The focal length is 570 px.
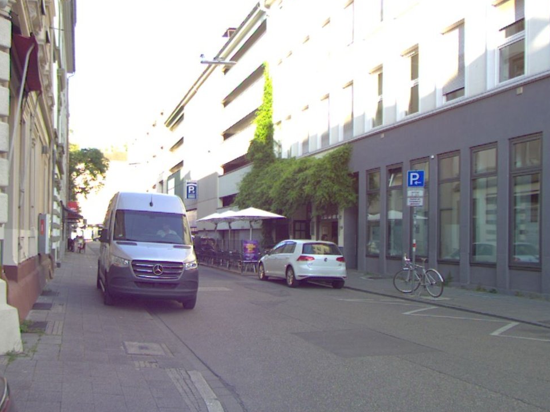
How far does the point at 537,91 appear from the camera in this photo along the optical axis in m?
15.0

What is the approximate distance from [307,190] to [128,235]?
13907mm

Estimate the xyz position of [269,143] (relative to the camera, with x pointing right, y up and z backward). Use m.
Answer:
(-0.41, 3.33, -32.08)

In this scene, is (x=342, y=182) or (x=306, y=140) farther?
(x=306, y=140)

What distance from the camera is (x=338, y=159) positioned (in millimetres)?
23846

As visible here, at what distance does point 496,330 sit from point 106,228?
771 centimetres

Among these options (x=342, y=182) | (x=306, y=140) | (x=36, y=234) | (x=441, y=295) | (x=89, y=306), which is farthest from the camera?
(x=306, y=140)

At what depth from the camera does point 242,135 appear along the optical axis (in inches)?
1507

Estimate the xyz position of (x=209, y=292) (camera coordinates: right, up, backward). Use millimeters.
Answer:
(-1754, -2233, -15003)

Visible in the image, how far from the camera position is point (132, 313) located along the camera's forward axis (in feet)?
34.4

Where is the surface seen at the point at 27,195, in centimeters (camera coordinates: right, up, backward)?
(-511, 22, -1108)

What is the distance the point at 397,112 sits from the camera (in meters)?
20.8

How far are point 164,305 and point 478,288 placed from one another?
28.9ft

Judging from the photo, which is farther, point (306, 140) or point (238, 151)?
point (238, 151)

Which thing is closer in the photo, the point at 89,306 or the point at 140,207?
the point at 89,306

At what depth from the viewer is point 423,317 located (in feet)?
35.9

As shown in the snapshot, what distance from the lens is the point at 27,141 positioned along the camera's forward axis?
438 inches

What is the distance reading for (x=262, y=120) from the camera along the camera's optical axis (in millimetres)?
32329

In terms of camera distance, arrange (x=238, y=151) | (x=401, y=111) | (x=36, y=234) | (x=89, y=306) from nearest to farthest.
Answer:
1. (x=89, y=306)
2. (x=36, y=234)
3. (x=401, y=111)
4. (x=238, y=151)

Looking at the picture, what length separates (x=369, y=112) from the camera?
22696 millimetres

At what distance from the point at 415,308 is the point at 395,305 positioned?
0.49m

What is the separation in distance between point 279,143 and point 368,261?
12.5 m

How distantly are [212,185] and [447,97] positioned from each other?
1135 inches
